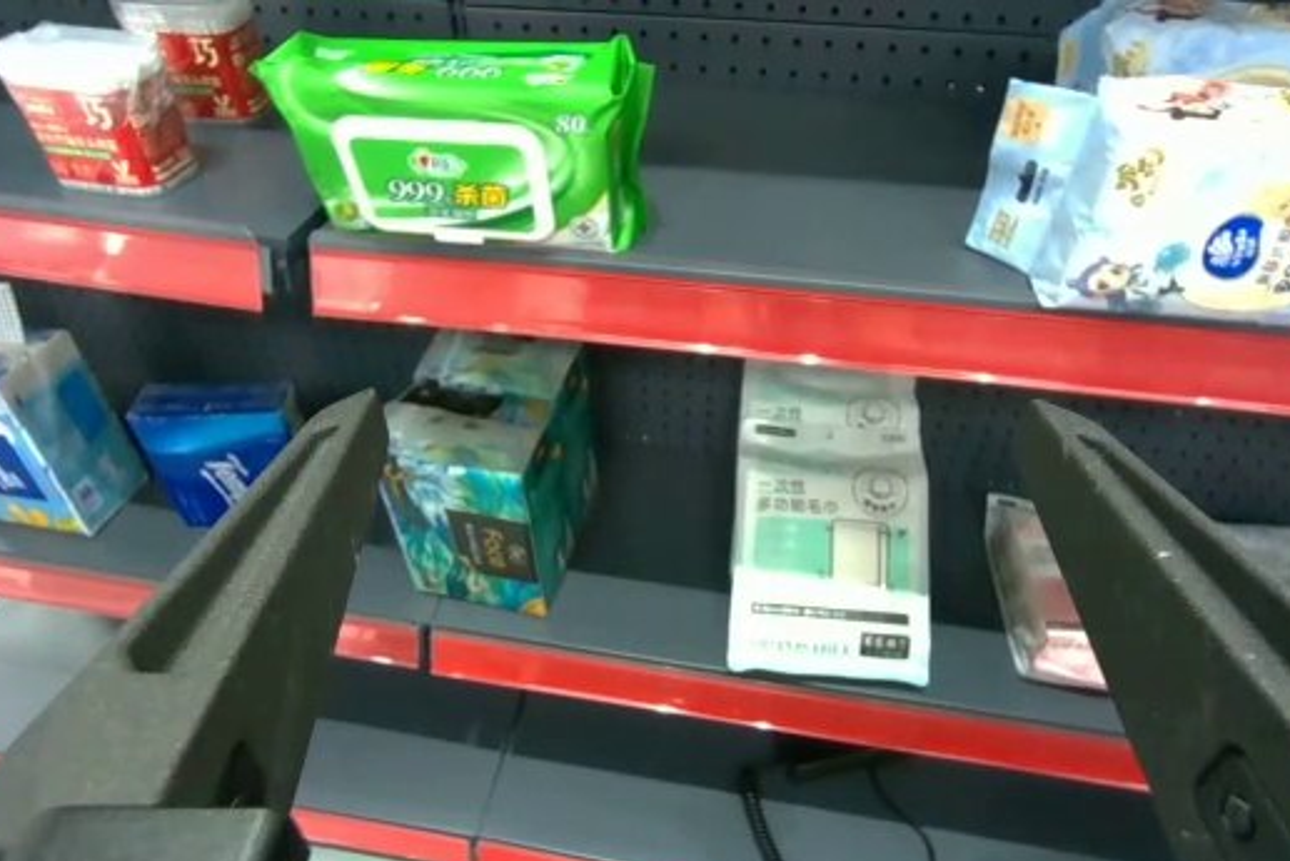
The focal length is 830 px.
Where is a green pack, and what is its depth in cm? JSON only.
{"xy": [465, 136], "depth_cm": 42.2}
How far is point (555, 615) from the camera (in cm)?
74.9
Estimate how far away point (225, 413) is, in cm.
73.0
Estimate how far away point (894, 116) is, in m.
0.62
